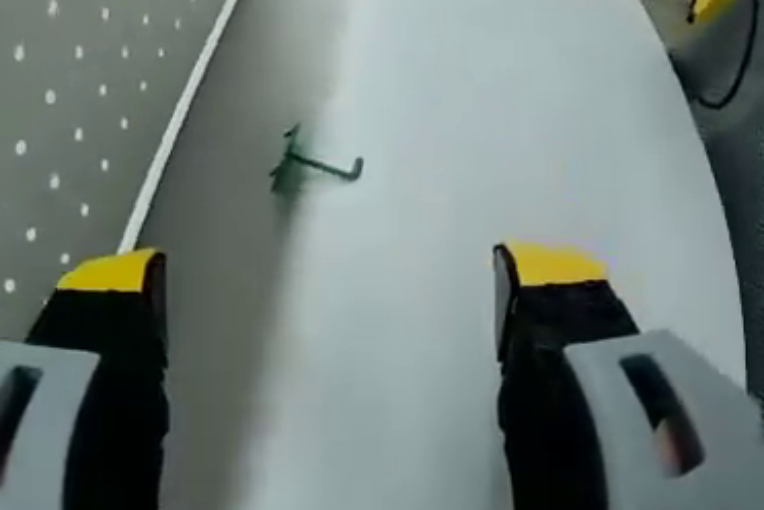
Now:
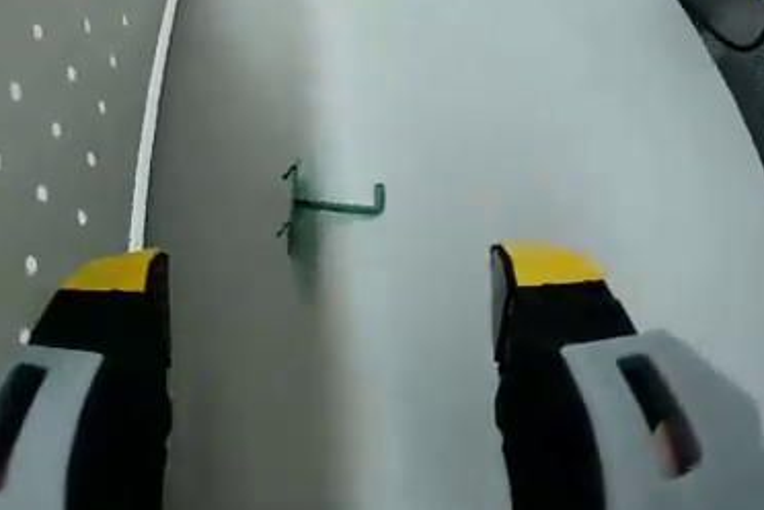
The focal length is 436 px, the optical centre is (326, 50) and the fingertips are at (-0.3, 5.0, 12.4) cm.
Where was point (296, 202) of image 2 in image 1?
[289, 154]
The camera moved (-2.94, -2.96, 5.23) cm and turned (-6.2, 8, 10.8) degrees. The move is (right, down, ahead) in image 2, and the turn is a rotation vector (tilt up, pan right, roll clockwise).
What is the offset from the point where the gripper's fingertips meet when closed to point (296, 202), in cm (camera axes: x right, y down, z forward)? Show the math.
Match in image 1: (289, 154)
Lens distortion: small
With the camera's turn undone = (289, 154) rotated by (6.2, -8, -10.8) degrees = (244, 118)
Disparity in y = 118 - 202 = -84 px
Pixels from centre = 118 - 50 = 68 px
Depth = (focal length × move down - pixels from centre × move ahead) / disparity = (436 × (-2.96) - 68 × 5.23) / (-84) = (-1290.56 - 355.64) / (-84) = -1646.2 / (-84) = 19.6 cm
Right of the camera ≈ -1.4 cm
Down from the camera ≈ 7.1 cm
Offset = (right, down, depth) - fingertips = (-1.4, 7.1, 19.6) - (-0.3, 5.0, 12.4) = (-1.1, 2.1, 7.2) cm
If I closed now, would that point be between the fingertips? no
